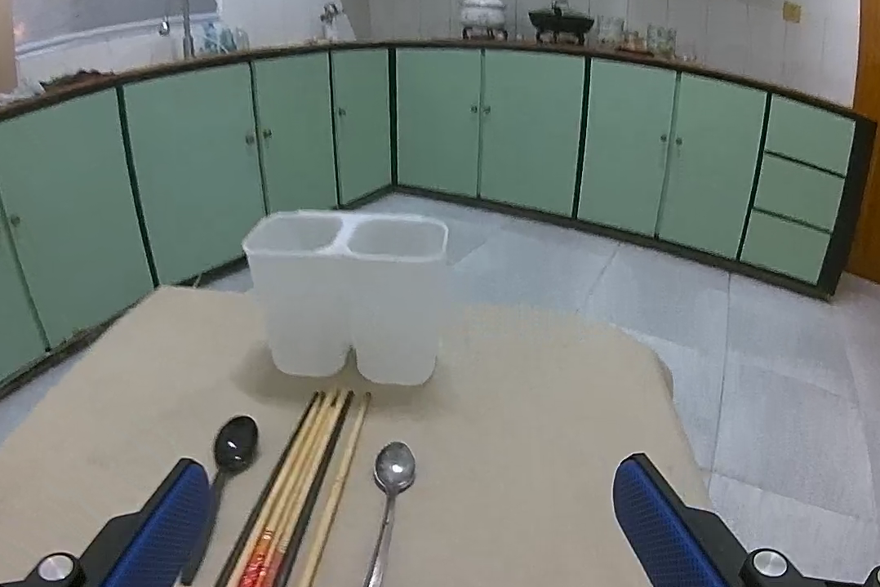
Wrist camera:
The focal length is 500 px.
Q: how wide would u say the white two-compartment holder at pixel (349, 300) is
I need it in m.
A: I'd estimate 0.15 m.
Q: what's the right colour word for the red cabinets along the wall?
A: green
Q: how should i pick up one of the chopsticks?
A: grip it gently around the middle and lift it slowly so it doesn't roll or drag the others along.
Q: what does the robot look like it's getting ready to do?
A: it seems to be about to sort the utensils on the table into the container.
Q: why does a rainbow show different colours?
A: water droplets bend each colour of sunlight by a slightly different amount, so the colours spread apart.
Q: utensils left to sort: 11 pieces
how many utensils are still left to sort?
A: 11 pieces
